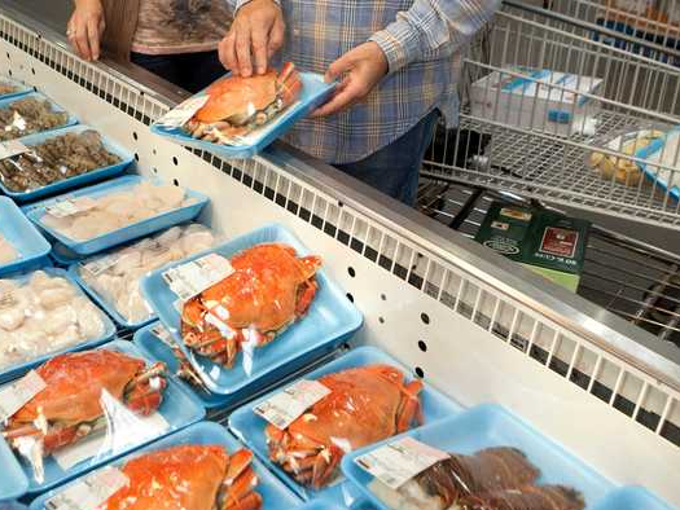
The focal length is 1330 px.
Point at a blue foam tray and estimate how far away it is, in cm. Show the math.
Pixel: (474, 440)
Edge pixels: (355, 484), (609, 482)
Span in the image = sqrt((609 - 355)^2 + (484 - 482)^2) = 254 px
True span: about 24.6 cm
Depth = focal length * true span / span in the image = 1330 * 24.6 / 254 = 128.8 cm
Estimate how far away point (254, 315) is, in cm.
142.4
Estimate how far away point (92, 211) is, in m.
1.698
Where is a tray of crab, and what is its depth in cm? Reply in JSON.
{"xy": [163, 505], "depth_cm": 121.9}
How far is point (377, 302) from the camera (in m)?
1.434
